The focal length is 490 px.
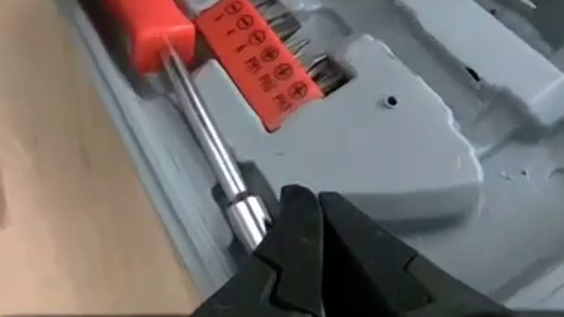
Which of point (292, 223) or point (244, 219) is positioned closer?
point (292, 223)

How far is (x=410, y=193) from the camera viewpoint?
0.343 feet

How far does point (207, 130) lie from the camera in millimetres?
115

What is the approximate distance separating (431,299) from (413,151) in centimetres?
4.9

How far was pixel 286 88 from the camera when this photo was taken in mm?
119

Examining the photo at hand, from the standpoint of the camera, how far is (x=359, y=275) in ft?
0.239

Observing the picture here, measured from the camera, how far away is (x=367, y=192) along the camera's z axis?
10.7 cm

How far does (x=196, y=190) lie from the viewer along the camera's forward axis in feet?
0.376

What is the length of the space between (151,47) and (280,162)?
1.91 inches

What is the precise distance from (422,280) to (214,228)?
0.055 metres

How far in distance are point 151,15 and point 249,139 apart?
4.5 cm

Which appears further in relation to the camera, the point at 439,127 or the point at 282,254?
the point at 439,127

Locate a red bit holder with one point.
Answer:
(264, 53)

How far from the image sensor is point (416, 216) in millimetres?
108

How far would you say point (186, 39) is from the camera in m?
0.128

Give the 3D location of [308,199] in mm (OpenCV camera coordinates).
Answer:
(5, 8, 101)

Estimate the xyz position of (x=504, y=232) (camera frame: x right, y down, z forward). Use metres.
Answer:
(0.049, 0.016, 0.108)

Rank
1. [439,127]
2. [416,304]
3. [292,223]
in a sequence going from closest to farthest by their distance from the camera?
[416,304]
[292,223]
[439,127]
